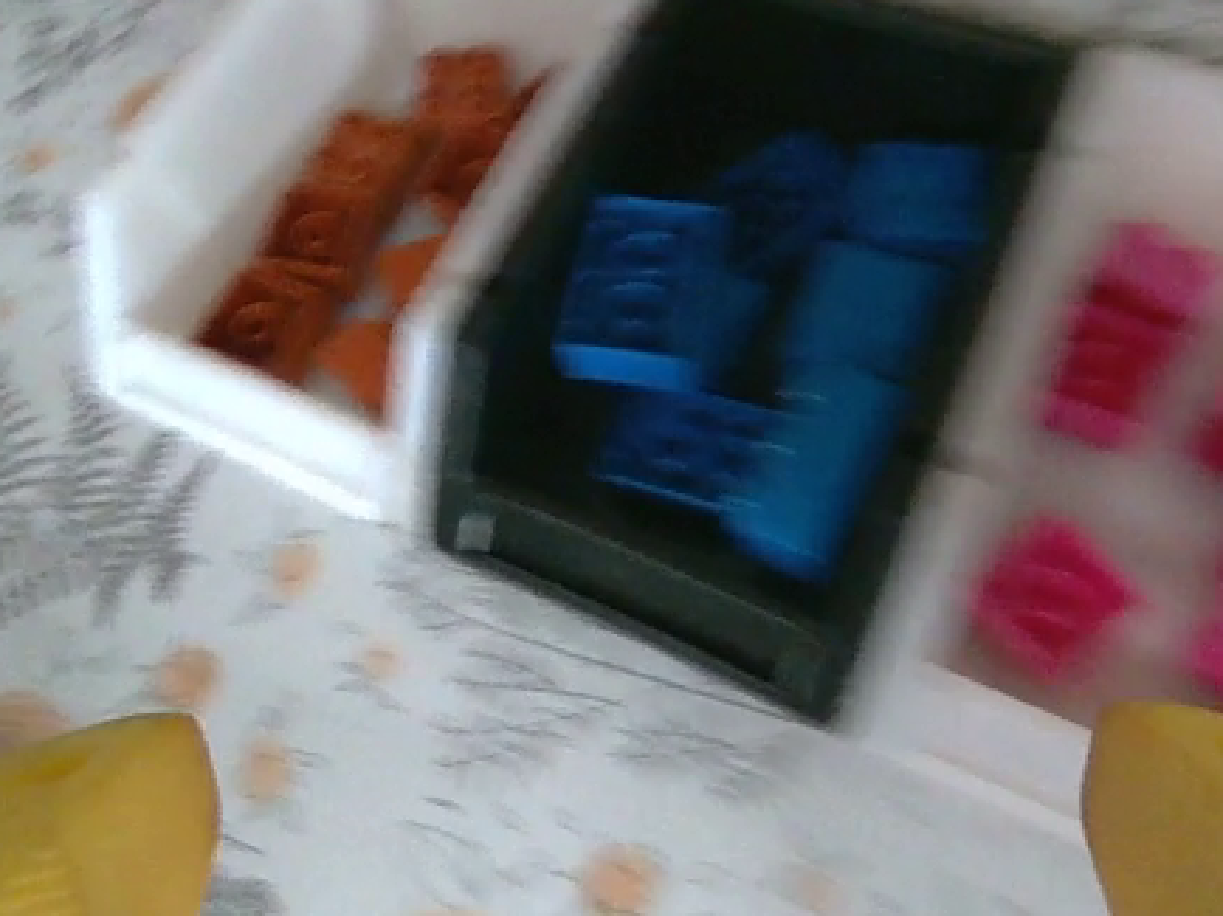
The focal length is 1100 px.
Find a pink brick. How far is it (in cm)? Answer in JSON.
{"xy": [1052, 598], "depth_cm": 27.6}
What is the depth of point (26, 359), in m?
0.378
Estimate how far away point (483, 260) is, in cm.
27.8
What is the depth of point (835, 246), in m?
0.318
